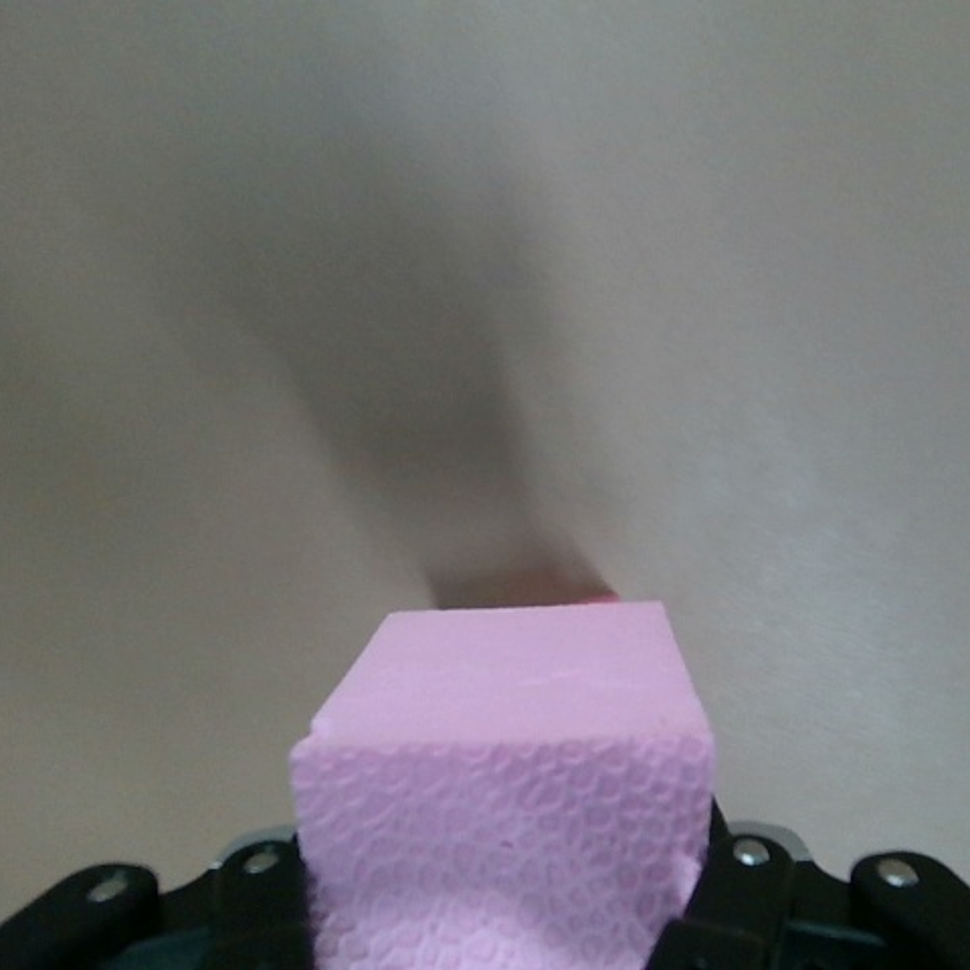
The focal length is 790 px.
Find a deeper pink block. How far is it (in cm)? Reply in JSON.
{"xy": [502, 777], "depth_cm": 11.0}
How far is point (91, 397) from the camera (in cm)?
30.9
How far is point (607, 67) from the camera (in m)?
0.285
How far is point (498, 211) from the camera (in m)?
0.294
